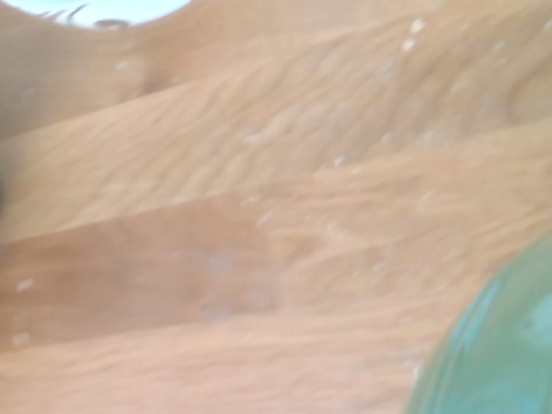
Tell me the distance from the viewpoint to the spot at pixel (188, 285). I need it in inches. 14.0in.
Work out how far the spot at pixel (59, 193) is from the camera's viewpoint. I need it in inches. 15.4in.
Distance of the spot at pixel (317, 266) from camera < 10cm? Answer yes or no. No.
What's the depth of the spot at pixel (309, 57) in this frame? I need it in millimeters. 344mm.
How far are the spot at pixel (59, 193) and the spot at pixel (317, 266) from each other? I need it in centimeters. 12.9cm.
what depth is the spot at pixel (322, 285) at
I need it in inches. 13.0in.
